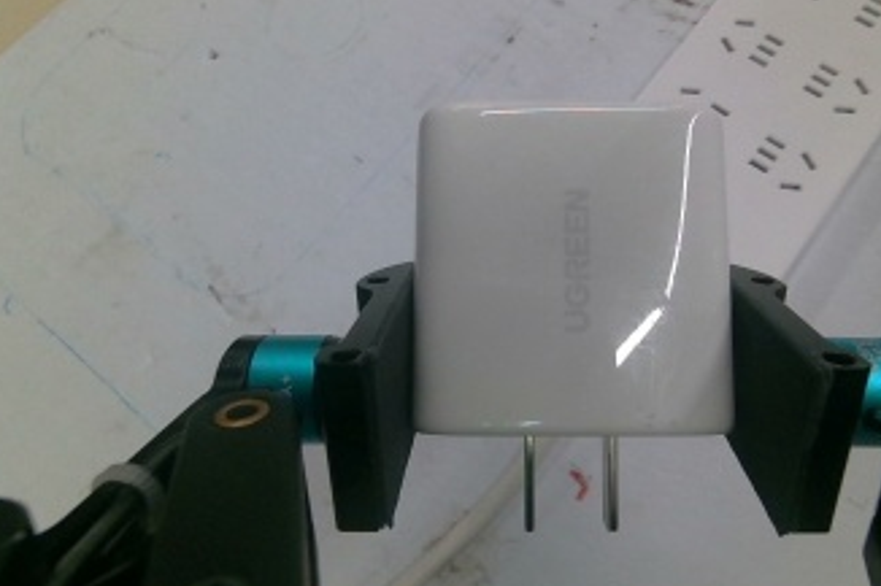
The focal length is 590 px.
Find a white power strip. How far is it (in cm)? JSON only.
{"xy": [806, 52], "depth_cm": 23.9}
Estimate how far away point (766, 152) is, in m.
0.23
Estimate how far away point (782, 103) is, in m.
0.23
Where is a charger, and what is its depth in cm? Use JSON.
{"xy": [571, 263], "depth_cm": 9.2}
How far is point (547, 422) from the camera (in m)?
0.09
